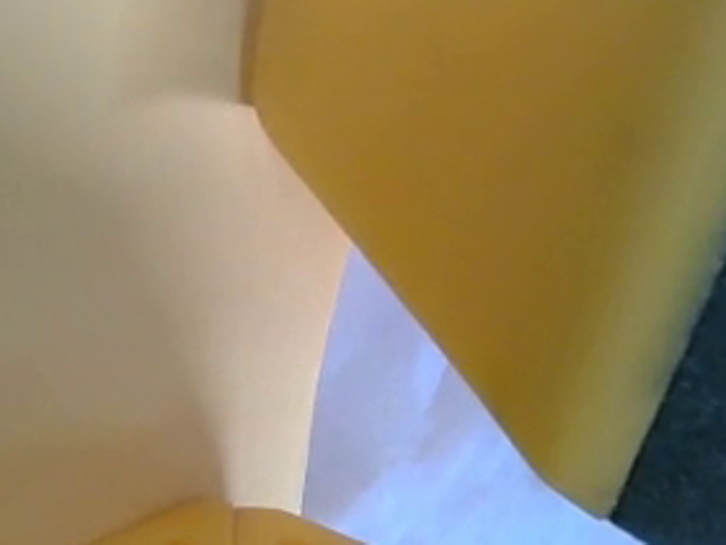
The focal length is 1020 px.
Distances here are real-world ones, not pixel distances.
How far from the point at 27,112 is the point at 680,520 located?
0.046 metres

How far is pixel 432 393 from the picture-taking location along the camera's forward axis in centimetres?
12.1

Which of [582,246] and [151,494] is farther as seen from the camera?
[151,494]

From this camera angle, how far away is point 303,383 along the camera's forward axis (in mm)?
100

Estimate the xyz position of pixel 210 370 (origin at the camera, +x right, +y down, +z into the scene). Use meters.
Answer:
(-0.013, 0.008, 0.088)

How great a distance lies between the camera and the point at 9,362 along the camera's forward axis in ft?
0.230

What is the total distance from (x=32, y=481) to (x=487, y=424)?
71 millimetres

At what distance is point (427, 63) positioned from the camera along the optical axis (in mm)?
61

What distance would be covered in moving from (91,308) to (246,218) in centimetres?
1.6

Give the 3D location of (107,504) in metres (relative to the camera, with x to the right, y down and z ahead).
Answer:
(-0.021, 0.019, 0.083)

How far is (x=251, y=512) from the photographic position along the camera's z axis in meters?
0.089

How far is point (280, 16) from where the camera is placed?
0.243 feet

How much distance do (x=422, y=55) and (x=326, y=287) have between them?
0.040 metres

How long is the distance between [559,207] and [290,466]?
5.7 centimetres

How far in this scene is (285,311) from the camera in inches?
3.67

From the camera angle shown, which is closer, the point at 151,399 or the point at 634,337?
the point at 634,337

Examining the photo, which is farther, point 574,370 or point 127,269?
point 127,269

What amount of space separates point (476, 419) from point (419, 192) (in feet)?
0.239

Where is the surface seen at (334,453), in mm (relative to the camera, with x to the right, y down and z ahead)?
(-3, 19, 109)

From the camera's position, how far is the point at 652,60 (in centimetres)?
4.7

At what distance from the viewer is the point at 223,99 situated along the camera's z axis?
7.8cm
